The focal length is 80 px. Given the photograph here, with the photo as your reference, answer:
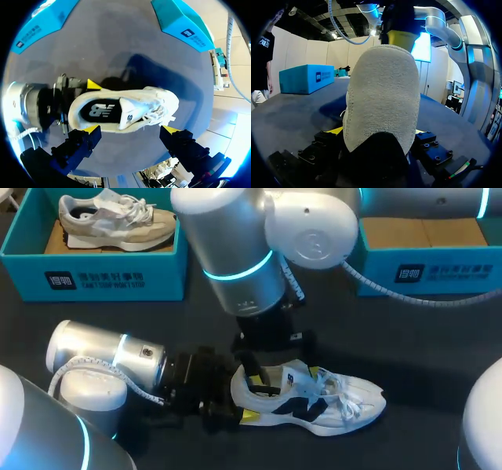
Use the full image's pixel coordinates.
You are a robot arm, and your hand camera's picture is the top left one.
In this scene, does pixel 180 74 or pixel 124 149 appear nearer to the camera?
pixel 124 149

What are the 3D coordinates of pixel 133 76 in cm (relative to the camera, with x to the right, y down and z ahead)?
(0.7, -5.8, 23.4)

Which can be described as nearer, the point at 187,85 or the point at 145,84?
the point at 145,84

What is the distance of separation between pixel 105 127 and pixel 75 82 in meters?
0.115

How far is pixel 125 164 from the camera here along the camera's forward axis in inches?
10.12

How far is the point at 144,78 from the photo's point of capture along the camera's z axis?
9.67 inches

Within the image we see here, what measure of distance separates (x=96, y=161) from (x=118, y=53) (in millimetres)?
383

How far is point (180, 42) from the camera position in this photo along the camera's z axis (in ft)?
0.951

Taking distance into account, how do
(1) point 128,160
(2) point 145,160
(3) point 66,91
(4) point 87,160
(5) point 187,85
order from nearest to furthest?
1. (3) point 66,91
2. (4) point 87,160
3. (1) point 128,160
4. (2) point 145,160
5. (5) point 187,85

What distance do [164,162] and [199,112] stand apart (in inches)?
14.69

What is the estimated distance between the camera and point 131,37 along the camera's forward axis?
0.723 feet

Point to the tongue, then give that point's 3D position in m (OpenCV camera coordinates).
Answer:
[127, 115], at (-0.005, 0.029, 0.124)

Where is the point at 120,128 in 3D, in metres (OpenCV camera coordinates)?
(-0.018, 0.053, 0.130)

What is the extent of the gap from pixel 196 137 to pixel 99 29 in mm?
820

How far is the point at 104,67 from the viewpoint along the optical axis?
208 mm

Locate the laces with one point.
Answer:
(158, 109)

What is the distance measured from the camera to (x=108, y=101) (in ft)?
0.602

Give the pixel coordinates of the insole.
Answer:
(98, 112)

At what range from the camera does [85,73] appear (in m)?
0.194

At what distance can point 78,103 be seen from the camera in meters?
0.114
